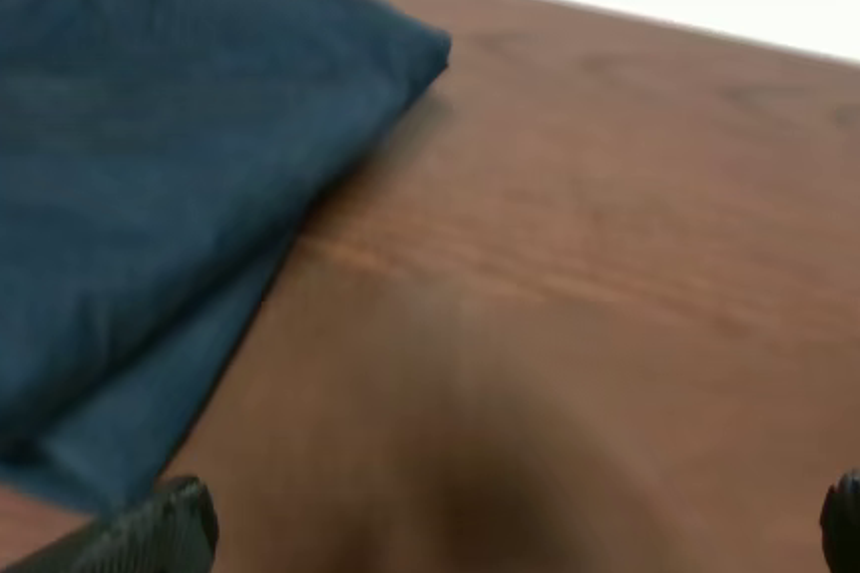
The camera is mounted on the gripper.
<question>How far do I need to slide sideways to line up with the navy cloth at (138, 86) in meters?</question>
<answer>0.173 metres to the left</answer>
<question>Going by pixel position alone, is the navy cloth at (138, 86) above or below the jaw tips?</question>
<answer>above</answer>
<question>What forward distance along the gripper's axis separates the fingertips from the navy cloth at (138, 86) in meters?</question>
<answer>~0.228 metres</answer>
